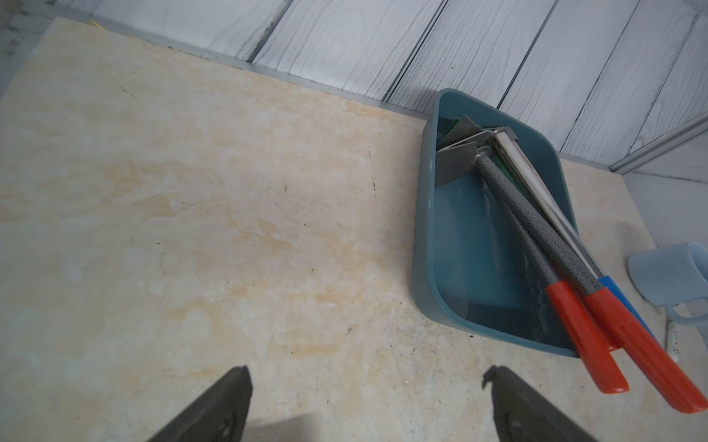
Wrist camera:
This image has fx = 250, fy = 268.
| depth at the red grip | 25.9 cm |
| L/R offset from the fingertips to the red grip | 23.4 cm to the right |
